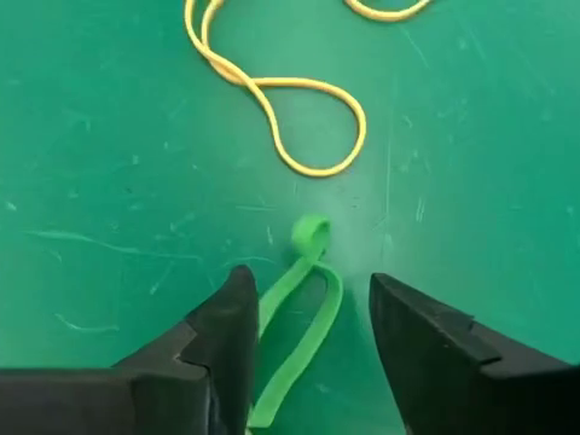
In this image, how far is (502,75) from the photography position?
0.146 meters

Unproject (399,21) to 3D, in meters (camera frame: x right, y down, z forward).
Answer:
(0.041, -0.074, 0.149)

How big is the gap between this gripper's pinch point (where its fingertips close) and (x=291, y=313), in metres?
0.024

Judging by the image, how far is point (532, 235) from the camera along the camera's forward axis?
136mm

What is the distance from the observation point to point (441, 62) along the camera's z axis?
0.480 feet

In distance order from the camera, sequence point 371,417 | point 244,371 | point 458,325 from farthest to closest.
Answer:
point 371,417, point 244,371, point 458,325

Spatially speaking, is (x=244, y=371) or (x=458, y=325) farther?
(x=244, y=371)

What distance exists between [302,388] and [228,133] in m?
0.090

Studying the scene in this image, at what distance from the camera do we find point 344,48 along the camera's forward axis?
14.6 cm

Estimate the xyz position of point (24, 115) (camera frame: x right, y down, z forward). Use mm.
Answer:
(-97, -37, 139)

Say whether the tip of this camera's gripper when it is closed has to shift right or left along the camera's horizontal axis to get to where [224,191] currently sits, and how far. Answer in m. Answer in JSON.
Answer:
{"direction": "left", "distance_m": 0.030}

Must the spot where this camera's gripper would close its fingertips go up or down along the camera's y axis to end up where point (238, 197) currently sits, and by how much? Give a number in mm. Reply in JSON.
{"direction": "up", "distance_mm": 26}

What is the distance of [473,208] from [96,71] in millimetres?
144

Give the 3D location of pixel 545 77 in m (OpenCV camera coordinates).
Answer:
(0.094, -0.052, 0.146)

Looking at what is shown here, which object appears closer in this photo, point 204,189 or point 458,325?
point 458,325

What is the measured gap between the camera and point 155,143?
0.138 m

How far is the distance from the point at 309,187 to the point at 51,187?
91 mm

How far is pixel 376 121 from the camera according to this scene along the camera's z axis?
0.464ft

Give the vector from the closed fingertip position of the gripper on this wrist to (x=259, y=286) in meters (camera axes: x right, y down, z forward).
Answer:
(-0.018, 0.004, 0.021)

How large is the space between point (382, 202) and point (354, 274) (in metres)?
0.027

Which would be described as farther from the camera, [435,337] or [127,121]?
[127,121]

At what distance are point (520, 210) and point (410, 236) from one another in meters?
0.040

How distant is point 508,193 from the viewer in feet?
0.453

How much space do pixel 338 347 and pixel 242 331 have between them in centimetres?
5.1

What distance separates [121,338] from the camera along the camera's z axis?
12.6 centimetres

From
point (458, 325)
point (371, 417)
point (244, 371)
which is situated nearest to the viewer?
point (458, 325)

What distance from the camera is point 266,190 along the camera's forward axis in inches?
5.36
